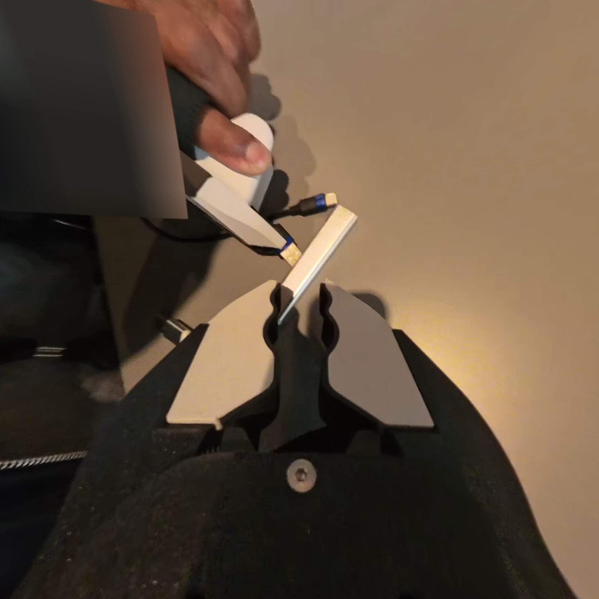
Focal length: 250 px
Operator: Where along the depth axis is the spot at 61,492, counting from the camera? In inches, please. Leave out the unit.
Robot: 5.9
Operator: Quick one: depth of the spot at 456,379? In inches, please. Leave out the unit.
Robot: 5.2
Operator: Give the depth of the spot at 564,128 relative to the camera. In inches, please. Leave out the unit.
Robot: 5.4
